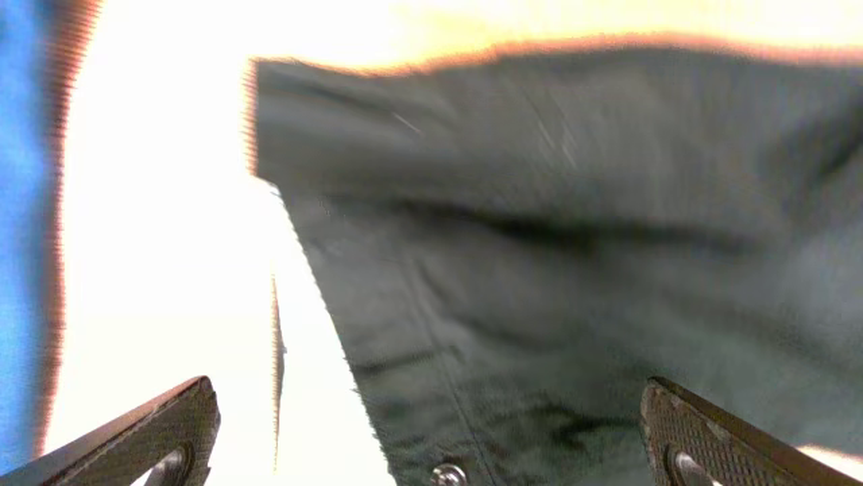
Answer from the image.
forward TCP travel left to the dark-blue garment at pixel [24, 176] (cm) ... 8.9
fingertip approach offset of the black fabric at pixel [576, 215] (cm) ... 14.0
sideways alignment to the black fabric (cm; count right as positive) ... +7.5
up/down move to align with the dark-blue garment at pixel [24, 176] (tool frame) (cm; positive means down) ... -2.2
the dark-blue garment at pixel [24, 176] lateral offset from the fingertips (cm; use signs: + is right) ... -15.5
